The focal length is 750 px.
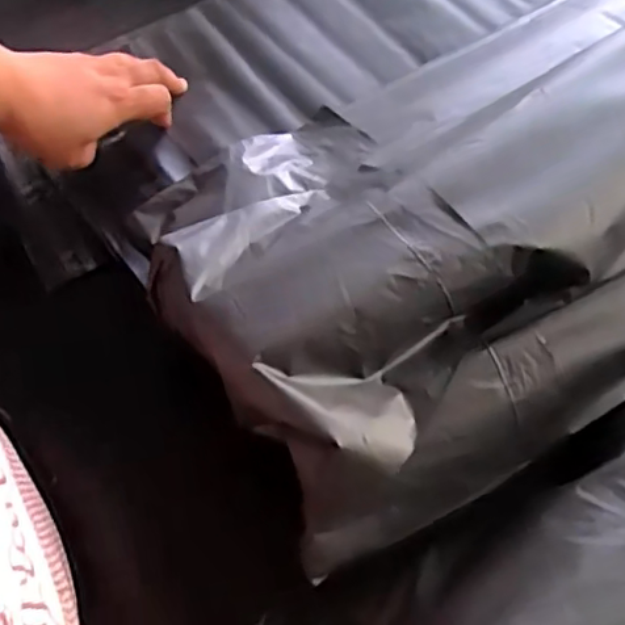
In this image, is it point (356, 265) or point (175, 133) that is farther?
point (175, 133)

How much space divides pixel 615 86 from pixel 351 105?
0.617ft

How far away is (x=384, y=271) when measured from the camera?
41.2 centimetres

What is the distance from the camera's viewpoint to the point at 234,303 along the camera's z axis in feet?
1.36

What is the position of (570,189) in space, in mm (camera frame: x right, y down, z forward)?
(150, -73, 438)

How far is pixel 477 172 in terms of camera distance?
1.460ft

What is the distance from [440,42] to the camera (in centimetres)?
63.0

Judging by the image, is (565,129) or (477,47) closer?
(565,129)

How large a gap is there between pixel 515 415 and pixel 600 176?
0.15 meters

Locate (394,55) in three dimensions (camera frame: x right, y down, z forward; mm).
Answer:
(70, -219, 617)

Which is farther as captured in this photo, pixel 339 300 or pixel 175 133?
pixel 175 133

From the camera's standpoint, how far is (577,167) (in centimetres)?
44.2

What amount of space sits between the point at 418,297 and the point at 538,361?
0.10 meters

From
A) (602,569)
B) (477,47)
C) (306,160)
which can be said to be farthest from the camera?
(477,47)

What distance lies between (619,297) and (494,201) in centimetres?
11.4

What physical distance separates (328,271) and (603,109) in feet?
0.67

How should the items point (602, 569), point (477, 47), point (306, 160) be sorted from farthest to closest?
point (477, 47) > point (306, 160) > point (602, 569)

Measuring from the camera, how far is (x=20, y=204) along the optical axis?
0.57 m

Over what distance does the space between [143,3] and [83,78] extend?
0.18 m

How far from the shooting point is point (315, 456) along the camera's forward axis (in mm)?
410

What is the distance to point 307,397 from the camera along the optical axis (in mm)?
403

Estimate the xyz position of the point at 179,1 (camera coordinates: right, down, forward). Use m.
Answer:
(-0.122, -0.284, 0.647)

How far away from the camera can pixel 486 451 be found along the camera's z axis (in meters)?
0.46
